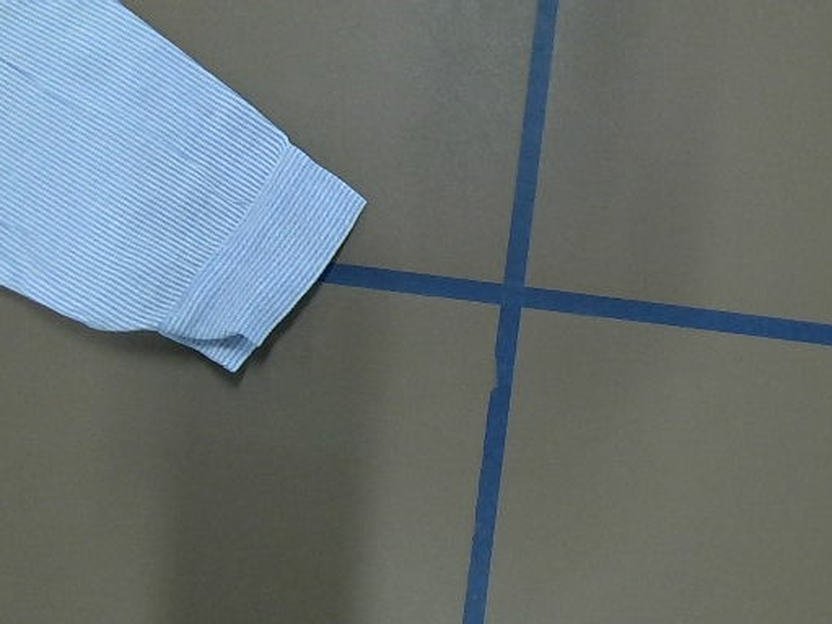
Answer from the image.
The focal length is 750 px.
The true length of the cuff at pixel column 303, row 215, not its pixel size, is 10.2 centimeters.
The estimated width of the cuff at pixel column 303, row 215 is 4.2 centimeters.
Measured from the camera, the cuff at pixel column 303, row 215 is 35.1 centimeters away.
